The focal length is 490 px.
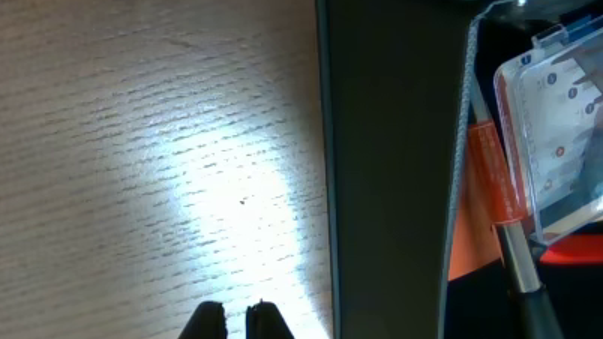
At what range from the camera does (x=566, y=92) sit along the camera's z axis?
17.6 centimetres

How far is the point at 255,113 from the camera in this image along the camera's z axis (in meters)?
0.172

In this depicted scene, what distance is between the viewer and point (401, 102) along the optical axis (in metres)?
0.120

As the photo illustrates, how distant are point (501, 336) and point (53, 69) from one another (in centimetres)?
20.7

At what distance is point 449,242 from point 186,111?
0.095 m

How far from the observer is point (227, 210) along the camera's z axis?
0.188 m

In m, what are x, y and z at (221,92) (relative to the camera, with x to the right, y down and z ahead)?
(-0.028, -0.027, 0.165)

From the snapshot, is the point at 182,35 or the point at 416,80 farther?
the point at 182,35

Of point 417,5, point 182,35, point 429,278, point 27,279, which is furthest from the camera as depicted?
point 27,279

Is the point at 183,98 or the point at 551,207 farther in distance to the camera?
the point at 551,207

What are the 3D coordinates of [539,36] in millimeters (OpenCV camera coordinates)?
(74, -42, 162)

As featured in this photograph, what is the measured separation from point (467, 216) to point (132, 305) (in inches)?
5.43

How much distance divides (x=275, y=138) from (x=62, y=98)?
75mm

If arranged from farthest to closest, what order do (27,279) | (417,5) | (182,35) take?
(27,279) > (182,35) > (417,5)

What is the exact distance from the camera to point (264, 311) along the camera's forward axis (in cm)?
8.7

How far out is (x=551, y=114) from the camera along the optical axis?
0.179 metres

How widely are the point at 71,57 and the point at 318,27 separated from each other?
0.081m

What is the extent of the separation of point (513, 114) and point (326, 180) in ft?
0.228

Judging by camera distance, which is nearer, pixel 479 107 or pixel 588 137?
pixel 479 107

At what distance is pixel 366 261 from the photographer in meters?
0.171

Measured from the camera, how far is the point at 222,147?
0.175 meters

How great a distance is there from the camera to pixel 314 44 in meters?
0.168

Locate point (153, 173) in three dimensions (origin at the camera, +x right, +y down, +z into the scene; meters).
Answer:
(-0.053, 0.001, 0.171)
